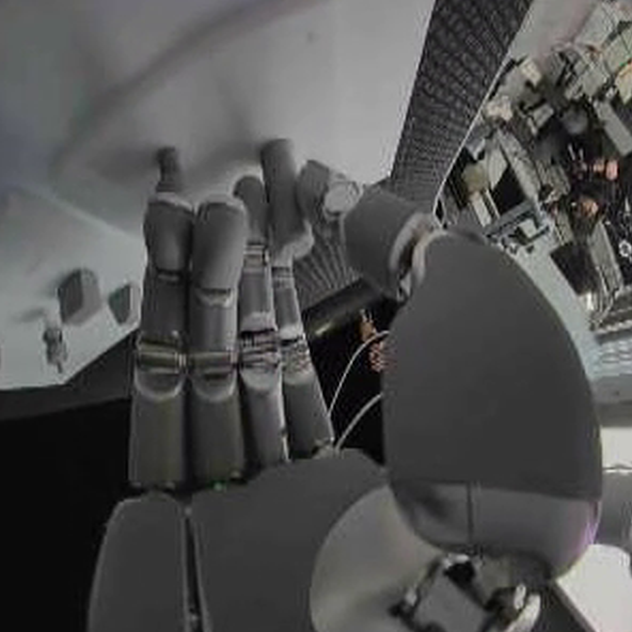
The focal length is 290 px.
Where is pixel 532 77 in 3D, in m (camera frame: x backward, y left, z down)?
(-1.332, -1.496, -1.309)

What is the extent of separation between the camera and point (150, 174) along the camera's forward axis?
0.100 m

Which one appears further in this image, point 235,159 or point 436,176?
point 436,176

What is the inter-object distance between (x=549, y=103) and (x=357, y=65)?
2409 millimetres

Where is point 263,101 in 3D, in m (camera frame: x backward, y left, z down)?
(-0.099, 0.022, -0.067)

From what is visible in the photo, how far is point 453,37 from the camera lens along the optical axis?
10.9cm

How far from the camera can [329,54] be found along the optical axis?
93 mm

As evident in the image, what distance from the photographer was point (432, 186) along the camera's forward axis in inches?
12.17

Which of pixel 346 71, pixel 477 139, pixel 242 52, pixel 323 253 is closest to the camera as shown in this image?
pixel 242 52

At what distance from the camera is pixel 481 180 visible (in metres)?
1.105

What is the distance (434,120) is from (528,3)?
96 millimetres

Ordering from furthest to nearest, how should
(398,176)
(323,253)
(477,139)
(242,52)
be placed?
1. (477,139)
2. (323,253)
3. (398,176)
4. (242,52)

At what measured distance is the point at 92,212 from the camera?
0.100 metres

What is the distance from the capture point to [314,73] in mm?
99

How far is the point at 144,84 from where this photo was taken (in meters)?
0.069

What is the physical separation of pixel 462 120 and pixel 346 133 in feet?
0.412

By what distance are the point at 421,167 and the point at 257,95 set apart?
0.669 ft

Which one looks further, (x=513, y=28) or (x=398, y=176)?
(x=398, y=176)

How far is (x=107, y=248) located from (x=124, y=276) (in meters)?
0.028

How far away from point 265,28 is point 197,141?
4.6cm

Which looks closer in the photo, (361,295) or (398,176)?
(398,176)

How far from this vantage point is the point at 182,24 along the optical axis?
0.198ft

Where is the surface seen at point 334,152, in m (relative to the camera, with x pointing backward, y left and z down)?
(-0.158, -0.010, -0.078)
